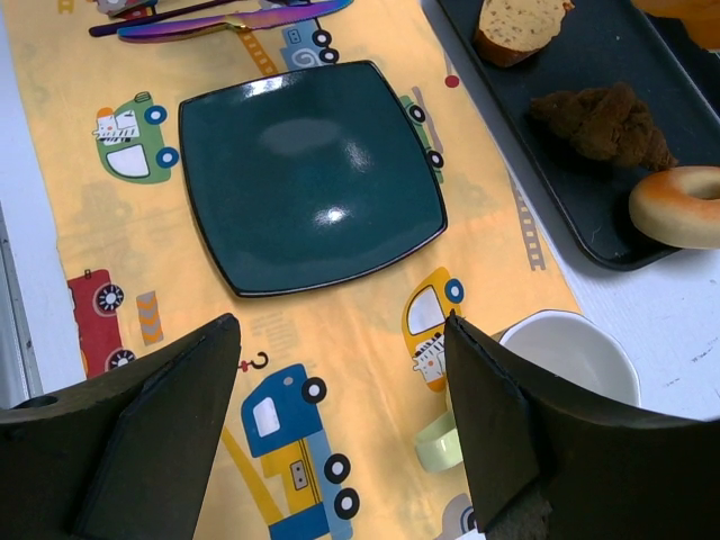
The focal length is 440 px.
Operator: How far is the toast slice laterally from where the fingertips are (inches)? Round it.
Robot: 6 inches right.
Operator: How far is the dark croissant laterally from where the fingertips are (inches)? Round it.
Robot: 8 inches right.
Operator: How far is the mug laterally from where the fingertips are (inches)? Round it.
Robot: 5 inches right.
